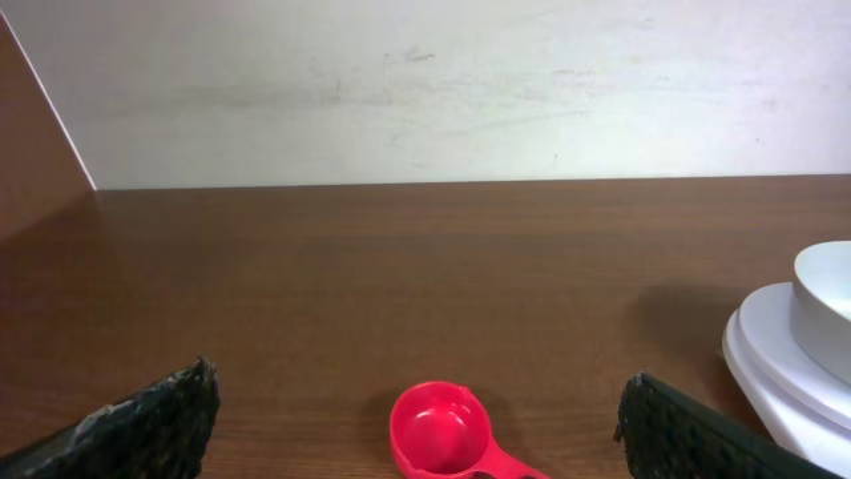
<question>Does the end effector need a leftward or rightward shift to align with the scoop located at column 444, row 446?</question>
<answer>right</answer>
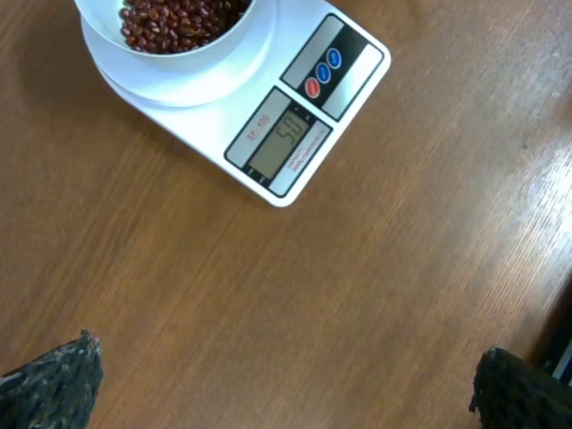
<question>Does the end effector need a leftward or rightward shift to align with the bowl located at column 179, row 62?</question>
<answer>left</answer>
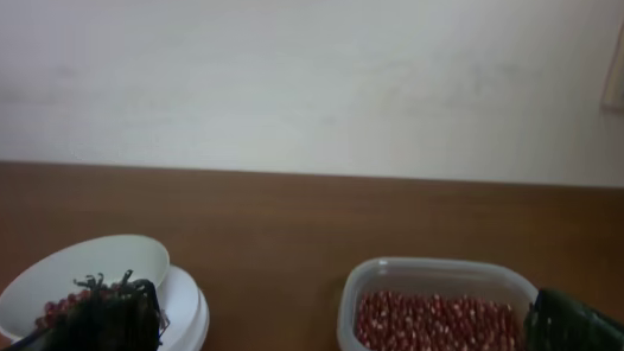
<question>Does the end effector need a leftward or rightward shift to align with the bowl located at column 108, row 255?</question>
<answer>left</answer>
